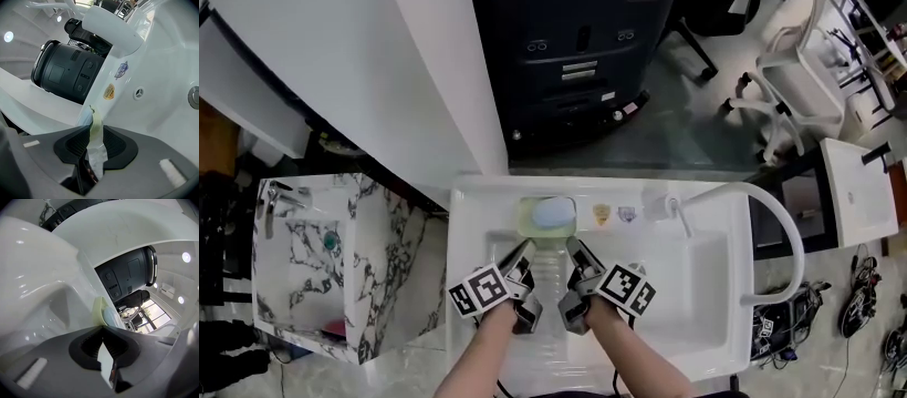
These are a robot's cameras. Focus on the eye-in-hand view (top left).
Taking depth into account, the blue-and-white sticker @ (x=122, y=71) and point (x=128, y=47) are 2.0 inches apart.
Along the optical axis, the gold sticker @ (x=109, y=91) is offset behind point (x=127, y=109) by 1.0 inches.
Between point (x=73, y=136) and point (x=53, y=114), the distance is 11.9 inches.
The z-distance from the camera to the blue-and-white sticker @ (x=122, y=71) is 4.4 inches.
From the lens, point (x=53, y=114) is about 10.5 inches away.
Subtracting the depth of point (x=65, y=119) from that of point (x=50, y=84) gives 5.2 inches.
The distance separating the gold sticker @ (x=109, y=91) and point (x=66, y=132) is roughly 4.5 inches.
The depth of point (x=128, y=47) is 3.3 inches.
